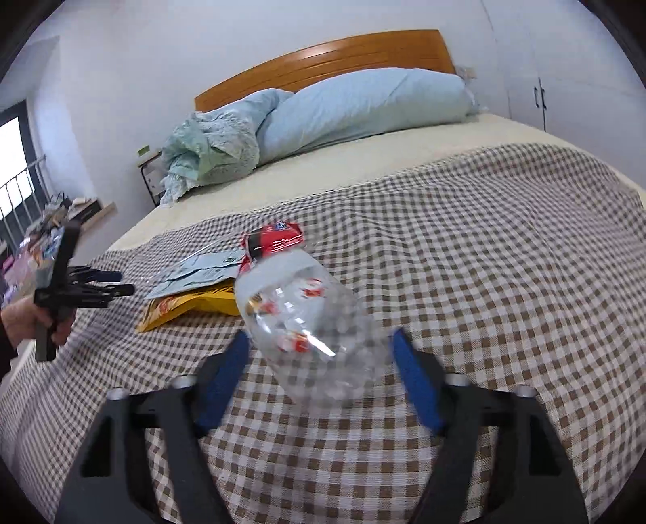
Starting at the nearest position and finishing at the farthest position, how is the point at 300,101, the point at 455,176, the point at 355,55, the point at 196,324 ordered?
the point at 196,324
the point at 455,176
the point at 300,101
the point at 355,55

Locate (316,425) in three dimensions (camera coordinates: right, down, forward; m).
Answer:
(-0.003, 0.095, 0.127)

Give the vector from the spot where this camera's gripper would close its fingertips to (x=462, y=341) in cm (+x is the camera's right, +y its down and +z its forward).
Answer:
(9.3, 1.3, 1.1)

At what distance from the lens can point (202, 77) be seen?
4.096 ft

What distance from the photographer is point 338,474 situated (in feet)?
0.325

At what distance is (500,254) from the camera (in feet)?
0.613

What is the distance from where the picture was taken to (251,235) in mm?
254

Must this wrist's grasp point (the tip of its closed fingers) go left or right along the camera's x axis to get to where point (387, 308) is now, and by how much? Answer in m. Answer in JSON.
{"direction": "right", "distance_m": 0.050}

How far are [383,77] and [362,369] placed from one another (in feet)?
3.249

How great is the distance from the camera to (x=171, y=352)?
210 millimetres

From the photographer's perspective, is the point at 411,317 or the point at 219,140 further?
the point at 219,140

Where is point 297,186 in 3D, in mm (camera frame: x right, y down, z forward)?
(-50, -170, 506)

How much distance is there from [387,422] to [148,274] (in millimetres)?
449

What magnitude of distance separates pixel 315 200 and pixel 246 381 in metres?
0.314

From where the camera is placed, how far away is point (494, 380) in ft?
0.364

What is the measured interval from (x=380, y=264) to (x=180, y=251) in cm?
37.6

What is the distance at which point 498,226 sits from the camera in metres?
0.218

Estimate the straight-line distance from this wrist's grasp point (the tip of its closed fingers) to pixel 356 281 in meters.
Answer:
0.099

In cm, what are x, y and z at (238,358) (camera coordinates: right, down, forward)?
(-3.5, 3.9, 9.8)

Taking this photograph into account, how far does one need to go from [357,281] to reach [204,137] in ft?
2.614

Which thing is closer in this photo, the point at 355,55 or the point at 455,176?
the point at 455,176

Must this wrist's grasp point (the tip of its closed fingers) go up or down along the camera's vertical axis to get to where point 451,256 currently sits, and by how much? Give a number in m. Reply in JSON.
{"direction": "up", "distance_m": 0.047}

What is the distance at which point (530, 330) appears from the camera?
123 mm

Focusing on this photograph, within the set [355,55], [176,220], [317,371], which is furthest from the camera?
[355,55]

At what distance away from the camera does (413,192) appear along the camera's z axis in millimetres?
324

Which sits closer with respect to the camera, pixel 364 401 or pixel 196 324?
pixel 364 401

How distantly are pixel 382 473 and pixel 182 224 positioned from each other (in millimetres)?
660
